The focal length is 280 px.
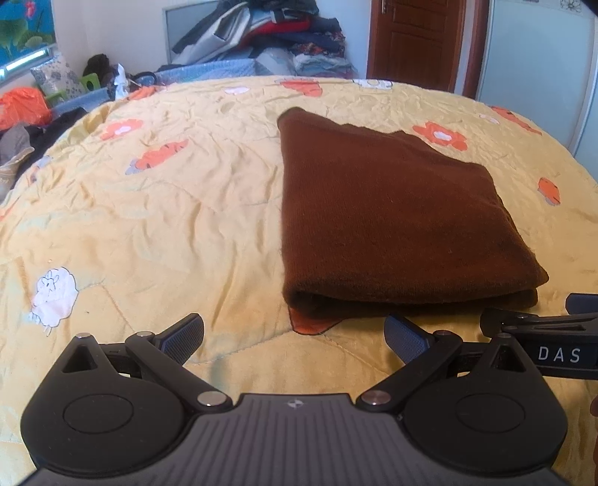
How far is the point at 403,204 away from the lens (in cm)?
20.4

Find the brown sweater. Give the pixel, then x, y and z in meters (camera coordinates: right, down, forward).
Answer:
(392,216), at (0.071, -0.024, 0.195)

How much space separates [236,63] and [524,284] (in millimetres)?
1032

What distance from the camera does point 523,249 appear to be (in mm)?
158

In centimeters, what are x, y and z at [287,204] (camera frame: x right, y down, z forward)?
(-0.6, -3.5, 21.9)

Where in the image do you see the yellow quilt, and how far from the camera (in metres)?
[150, 224], 0.243 metres

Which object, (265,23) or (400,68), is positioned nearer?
(265,23)

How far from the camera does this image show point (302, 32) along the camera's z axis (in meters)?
1.565

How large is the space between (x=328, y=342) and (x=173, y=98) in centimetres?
61.7

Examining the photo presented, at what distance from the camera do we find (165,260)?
213 mm

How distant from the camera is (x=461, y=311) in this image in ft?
0.573

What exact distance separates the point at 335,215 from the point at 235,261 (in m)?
0.084

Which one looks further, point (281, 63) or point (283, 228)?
point (281, 63)

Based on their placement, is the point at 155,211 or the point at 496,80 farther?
the point at 496,80

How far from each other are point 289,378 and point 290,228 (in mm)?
100

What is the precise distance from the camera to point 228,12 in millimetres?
1290

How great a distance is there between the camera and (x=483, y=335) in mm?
147

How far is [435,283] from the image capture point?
16.0cm

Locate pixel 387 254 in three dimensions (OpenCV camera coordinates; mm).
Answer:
(59, 3, 174)
